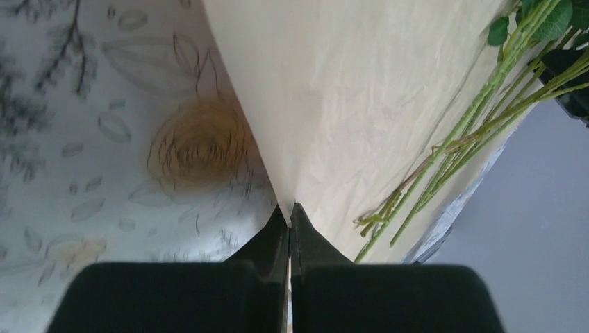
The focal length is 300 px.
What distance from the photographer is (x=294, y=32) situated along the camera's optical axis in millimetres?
108

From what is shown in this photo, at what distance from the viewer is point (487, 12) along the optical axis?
20.3 centimetres

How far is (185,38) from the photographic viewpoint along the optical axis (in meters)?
0.081

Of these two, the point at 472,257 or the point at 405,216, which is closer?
the point at 405,216

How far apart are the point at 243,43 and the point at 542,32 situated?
0.277 m

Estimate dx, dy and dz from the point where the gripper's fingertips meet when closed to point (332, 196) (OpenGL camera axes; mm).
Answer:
(27, 1, -51)

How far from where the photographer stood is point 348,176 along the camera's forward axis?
0.661ft

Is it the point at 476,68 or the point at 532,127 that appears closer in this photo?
the point at 476,68

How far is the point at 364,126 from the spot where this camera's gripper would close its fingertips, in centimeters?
6.9

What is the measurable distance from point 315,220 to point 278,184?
0.064 m

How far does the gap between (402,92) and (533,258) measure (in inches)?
29.60

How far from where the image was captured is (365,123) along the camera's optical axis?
0.178 meters

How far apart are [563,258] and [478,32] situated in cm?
70.6

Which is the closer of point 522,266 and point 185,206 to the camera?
point 185,206

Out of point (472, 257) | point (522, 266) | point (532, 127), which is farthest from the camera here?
point (472, 257)

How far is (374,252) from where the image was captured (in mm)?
347

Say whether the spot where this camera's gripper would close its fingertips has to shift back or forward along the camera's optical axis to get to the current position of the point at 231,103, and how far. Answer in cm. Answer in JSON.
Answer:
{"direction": "back", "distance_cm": 4.6}

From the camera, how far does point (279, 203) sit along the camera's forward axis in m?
0.157

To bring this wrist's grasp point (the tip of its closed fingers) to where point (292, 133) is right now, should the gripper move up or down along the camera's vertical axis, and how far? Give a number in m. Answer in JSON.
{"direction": "up", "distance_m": 0.035}

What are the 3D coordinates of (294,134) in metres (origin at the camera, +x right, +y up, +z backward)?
(-0.001, 0.016, -0.139)

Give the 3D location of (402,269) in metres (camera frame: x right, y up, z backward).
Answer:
(0.012, -0.011, -0.033)

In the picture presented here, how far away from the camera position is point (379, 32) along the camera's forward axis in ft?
0.464

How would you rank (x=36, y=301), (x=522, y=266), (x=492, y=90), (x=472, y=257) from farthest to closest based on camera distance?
(x=472, y=257)
(x=522, y=266)
(x=492, y=90)
(x=36, y=301)

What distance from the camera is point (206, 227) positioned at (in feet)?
0.426

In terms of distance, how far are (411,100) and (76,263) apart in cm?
19.8

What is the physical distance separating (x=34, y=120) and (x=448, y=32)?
0.210 m

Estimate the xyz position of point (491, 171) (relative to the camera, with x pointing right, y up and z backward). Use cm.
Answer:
(47.4, -0.5, -71.7)
